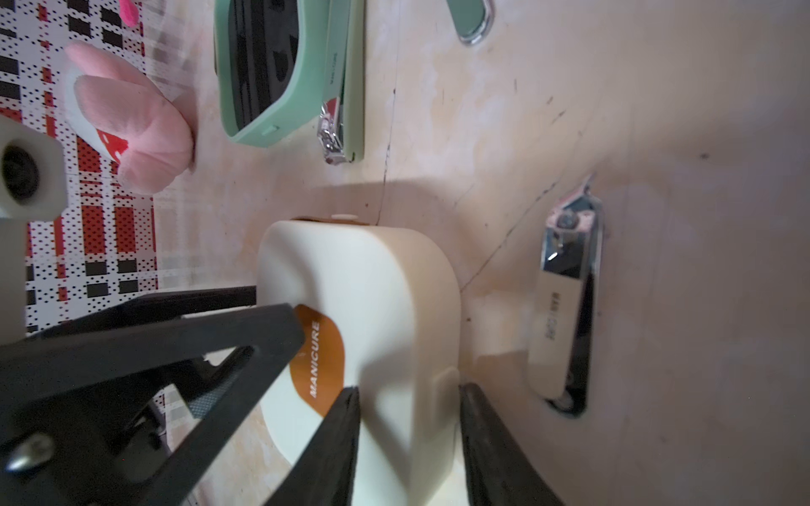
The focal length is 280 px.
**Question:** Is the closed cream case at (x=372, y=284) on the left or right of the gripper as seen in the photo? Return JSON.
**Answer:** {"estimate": "left"}

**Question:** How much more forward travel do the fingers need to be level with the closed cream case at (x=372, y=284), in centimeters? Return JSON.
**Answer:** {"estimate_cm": 1.5}

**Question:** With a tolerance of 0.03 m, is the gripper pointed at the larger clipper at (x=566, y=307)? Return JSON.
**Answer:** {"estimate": false}

